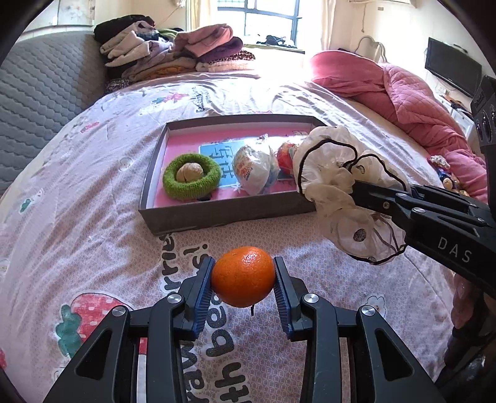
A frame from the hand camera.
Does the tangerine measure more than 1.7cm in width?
yes
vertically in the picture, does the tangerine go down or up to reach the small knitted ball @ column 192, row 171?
up
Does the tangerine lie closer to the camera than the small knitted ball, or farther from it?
closer
